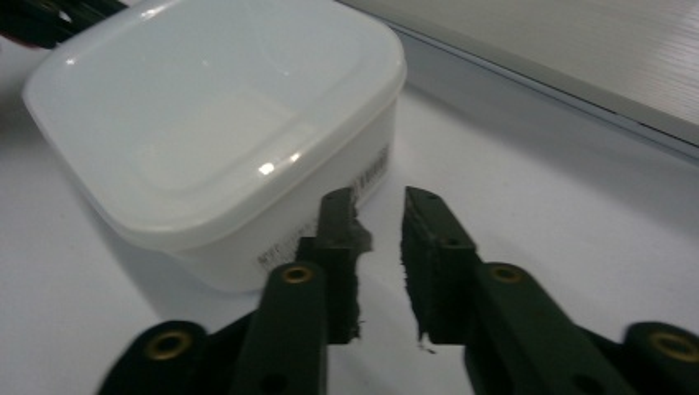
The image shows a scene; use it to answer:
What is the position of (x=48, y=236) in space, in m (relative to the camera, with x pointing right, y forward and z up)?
(-0.147, 0.174, -0.019)

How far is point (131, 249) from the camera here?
0.544 feet

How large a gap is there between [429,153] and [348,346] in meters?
0.099

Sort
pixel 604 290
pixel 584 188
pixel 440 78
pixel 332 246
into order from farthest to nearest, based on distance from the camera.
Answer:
pixel 440 78, pixel 584 188, pixel 604 290, pixel 332 246

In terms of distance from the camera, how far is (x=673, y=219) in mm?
146

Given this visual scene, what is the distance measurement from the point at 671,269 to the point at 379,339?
0.115 metres

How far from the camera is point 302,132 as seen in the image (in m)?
0.108

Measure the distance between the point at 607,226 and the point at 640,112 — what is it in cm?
6.1

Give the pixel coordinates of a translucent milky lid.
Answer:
(218, 116)

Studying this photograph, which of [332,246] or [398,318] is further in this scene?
[398,318]

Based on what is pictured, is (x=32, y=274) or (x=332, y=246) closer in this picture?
(x=332, y=246)

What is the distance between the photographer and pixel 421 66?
216 mm

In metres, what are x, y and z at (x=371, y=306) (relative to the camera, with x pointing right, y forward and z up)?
(0.009, 0.140, -0.043)

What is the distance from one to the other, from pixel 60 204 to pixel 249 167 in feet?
0.482

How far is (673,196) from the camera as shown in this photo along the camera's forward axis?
0.499ft

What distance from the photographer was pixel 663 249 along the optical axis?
14.0 centimetres

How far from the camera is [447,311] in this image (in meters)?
0.079

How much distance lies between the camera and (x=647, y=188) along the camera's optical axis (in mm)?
156
